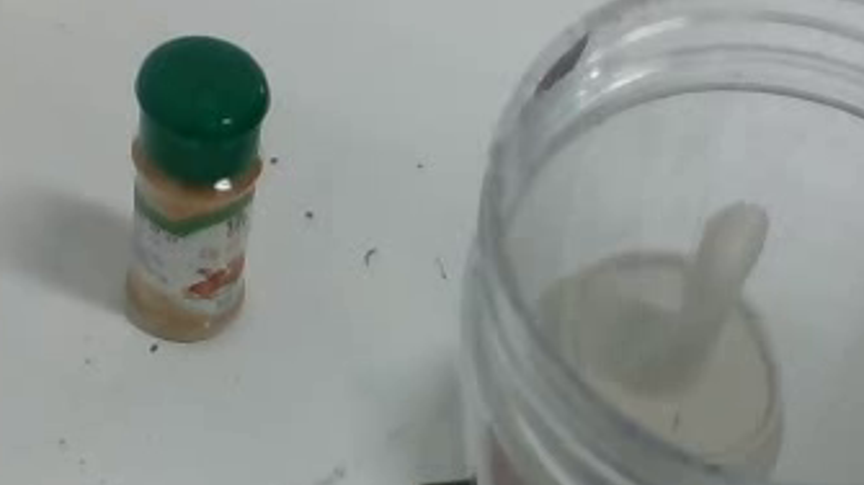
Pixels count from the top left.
> How wide is the green-capped spice bottle from the gripper's point of view in m? A rough figure will do. Just the number.
0.03
